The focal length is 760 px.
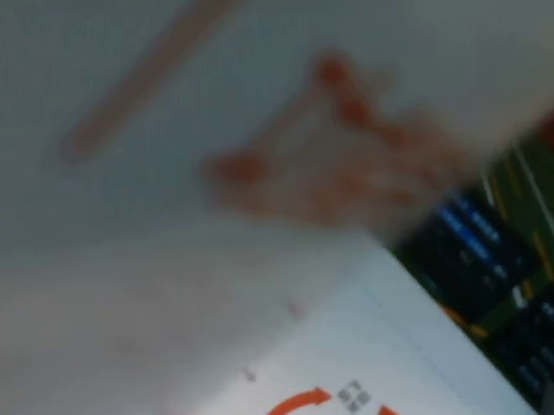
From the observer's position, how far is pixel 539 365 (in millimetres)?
136

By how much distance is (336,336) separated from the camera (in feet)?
0.49

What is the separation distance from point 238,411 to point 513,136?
0.254ft

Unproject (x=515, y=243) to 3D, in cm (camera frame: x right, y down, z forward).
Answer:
(4.4, 0.7, 13.9)

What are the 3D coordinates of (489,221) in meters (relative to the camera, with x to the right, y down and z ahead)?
(0.039, 0.003, 0.141)

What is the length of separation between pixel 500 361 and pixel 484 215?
0.03 metres

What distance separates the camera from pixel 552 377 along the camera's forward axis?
0.13 m

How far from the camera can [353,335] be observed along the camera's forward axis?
14.9 cm

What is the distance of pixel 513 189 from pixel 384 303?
3.2 centimetres

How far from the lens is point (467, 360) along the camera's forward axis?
141mm

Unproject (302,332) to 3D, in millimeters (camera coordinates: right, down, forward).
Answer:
(5, 25, 153)

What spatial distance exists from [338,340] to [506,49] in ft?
0.21

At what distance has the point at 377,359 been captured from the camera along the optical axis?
0.483 feet

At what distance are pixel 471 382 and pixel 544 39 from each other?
0.211ft

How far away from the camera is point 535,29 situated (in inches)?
5.50

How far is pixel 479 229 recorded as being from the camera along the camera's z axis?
14.2cm

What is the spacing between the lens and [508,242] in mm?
139
